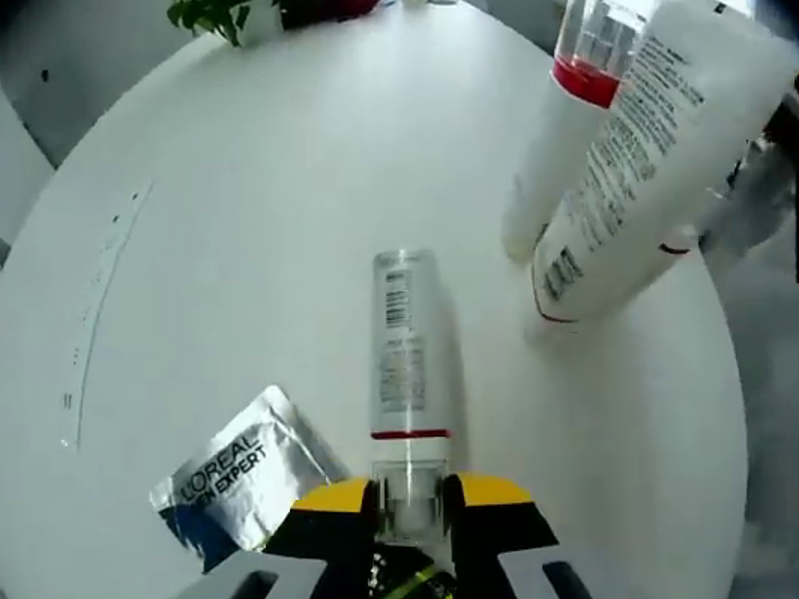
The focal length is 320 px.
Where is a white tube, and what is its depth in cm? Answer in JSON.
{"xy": [615, 207], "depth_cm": 7.7}
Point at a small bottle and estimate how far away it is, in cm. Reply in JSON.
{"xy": [410, 403], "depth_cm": 11.0}
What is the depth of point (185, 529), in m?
0.13
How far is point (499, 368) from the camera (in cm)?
16.8
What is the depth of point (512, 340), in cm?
17.4
